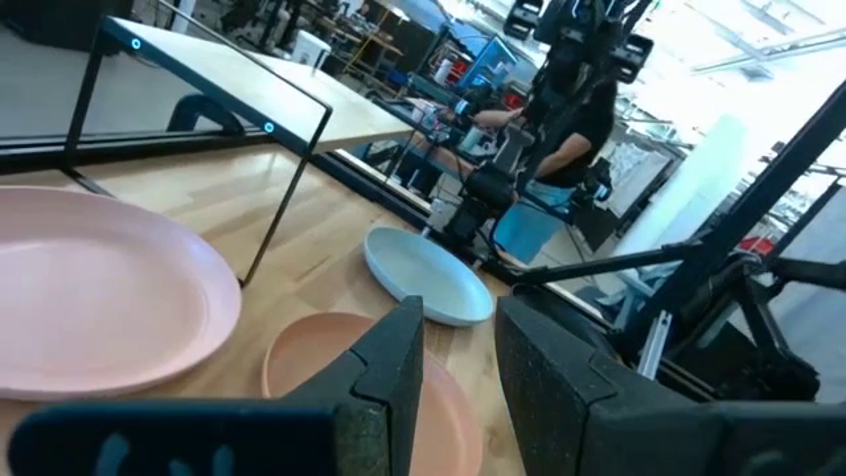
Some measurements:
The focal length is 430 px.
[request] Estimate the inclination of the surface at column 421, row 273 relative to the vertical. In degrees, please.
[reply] 89
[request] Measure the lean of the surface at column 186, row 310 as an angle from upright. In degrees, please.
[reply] 90
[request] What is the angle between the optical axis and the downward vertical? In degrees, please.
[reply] 70
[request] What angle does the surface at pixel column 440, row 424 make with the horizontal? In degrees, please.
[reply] 0
